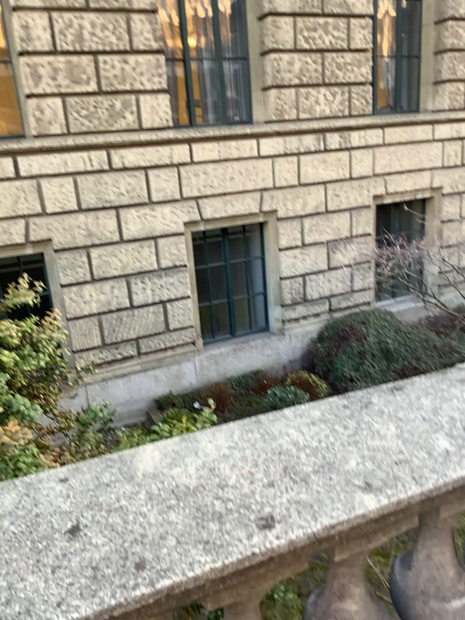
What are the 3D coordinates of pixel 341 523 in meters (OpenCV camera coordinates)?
(0.17, 0.34, 0.78)

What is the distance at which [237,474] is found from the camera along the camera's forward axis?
0.87 m

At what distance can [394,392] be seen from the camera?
1.13 m

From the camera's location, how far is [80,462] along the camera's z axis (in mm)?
983

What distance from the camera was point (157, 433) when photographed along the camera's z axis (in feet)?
4.69

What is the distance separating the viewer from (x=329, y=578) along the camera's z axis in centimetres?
112

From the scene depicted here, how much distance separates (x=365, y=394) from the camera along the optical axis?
3.69 feet

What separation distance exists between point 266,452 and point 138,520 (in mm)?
262

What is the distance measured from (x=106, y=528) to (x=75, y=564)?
2.8 inches

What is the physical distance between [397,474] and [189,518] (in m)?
0.36

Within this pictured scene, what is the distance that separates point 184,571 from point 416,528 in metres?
0.71

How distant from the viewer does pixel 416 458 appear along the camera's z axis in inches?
36.0

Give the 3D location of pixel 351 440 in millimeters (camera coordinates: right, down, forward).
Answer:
(225, 259, 961)

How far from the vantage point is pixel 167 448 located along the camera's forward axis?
964 mm

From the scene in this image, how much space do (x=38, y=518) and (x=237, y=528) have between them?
0.30 meters

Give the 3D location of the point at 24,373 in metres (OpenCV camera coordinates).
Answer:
(-0.83, 0.28, 2.06)

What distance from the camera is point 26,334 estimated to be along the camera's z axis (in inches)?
78.3
